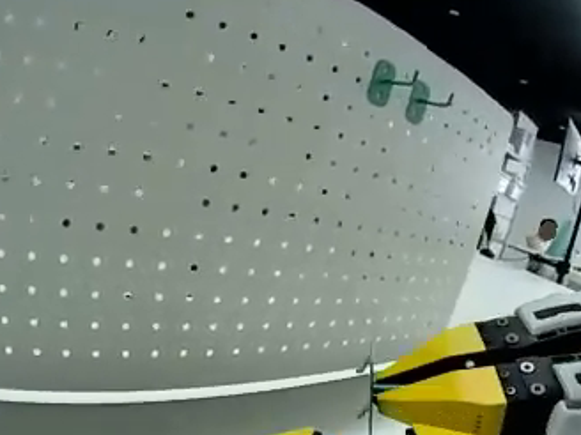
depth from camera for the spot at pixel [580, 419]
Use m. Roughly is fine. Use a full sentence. The distance between the lens and the spot at pixel [580, 419] is 0.08 m.
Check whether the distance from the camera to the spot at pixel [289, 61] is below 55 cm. yes
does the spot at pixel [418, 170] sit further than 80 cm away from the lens no
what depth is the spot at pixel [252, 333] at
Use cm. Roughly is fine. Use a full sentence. Looking through the camera, the spot at pixel [252, 333] is about 33 cm away.
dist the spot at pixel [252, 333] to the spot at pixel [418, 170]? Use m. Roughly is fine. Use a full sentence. Measured point to point, the spot at pixel [252, 333] and the spot at pixel [418, 170] are 0.23 m apart.
